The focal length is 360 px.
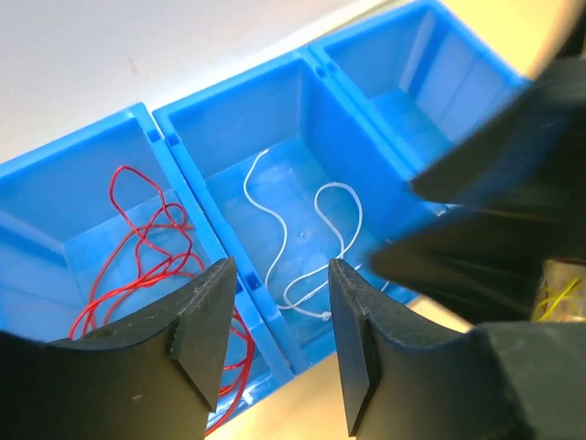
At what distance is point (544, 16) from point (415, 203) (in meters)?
0.462

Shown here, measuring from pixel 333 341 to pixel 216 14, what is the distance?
0.366 m

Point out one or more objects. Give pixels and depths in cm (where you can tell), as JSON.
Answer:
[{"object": "white cable", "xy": [342, 238]}, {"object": "bin", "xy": [179, 150], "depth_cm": 28.2}]

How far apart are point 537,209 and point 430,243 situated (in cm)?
4.5

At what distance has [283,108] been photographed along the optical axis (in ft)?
1.201

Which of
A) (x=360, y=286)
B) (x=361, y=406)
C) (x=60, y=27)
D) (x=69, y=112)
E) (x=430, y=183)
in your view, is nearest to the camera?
(x=361, y=406)

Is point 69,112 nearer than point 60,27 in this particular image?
No

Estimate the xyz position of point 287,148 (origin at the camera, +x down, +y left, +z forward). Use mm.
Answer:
(-89, 9, 412)

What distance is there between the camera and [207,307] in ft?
0.342

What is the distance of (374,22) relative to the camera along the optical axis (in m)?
0.343

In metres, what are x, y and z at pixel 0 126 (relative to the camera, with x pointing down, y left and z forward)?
(-0.095, 0.287, 0.345)

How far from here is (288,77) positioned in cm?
33.4

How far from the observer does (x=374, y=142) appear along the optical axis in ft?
0.941

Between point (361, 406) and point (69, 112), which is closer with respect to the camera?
point (361, 406)

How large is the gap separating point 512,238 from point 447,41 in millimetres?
315

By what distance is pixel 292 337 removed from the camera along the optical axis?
24.6 cm

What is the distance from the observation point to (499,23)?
0.511m

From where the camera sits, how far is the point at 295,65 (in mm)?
325
